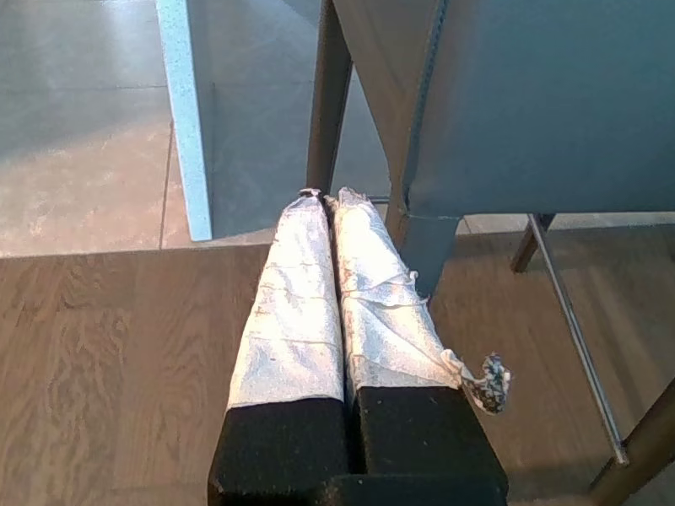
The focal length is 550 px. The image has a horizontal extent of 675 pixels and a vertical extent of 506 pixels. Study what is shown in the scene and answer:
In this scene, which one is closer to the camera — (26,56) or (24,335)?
(24,335)

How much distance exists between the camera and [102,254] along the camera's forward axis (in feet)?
3.273

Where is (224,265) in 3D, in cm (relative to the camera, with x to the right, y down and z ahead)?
(-21.4, 2.3, 101.1)

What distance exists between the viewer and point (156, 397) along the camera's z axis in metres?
0.820

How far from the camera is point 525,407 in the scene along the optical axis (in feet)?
2.873

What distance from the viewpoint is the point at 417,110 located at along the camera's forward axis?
0.295 metres

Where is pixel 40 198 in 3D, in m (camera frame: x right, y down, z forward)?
(-0.627, -0.115, 1.086)

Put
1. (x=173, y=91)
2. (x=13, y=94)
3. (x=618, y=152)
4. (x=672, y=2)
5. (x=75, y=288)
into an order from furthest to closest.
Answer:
(x=13, y=94) → (x=75, y=288) → (x=173, y=91) → (x=618, y=152) → (x=672, y=2)

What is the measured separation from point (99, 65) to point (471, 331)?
1.249 metres

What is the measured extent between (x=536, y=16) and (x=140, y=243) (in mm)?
912

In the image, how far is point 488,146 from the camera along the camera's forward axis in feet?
1.004

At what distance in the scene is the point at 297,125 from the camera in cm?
135.1

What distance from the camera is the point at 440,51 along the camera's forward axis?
0.272 meters

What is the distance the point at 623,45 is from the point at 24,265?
1004 mm

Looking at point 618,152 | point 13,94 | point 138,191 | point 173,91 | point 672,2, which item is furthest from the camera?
point 13,94

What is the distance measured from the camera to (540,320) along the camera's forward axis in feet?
3.256

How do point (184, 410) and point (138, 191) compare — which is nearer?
point (184, 410)

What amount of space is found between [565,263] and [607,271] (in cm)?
7.5

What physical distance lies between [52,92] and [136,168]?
43.3cm

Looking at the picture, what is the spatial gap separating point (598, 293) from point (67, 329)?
3.109ft

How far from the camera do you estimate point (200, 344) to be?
89.0cm

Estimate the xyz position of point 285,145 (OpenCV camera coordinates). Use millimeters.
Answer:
(-125, -256, 1287)

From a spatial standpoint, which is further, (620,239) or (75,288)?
(620,239)
